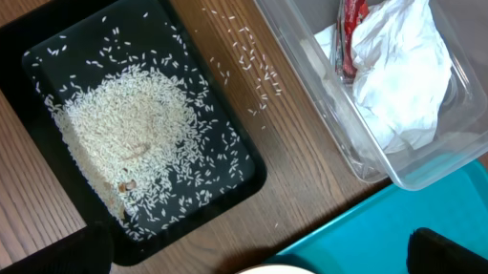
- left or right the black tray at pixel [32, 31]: left
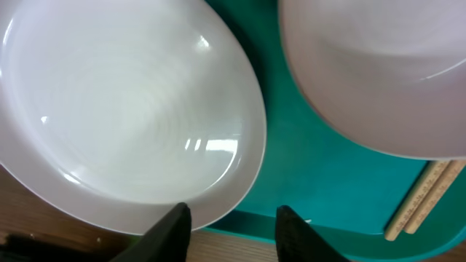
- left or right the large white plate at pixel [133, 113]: left
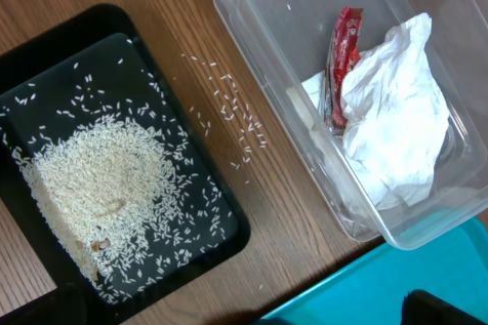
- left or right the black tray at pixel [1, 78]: left
